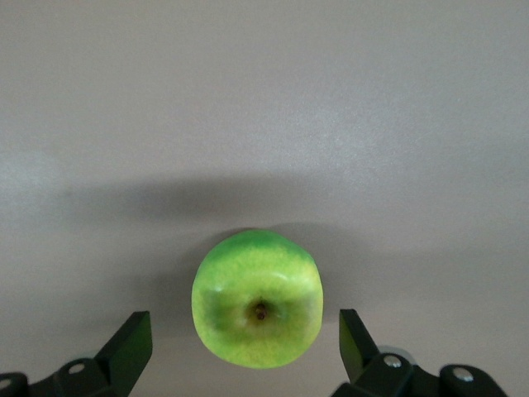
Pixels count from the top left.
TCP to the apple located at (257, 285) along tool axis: 0.01 m
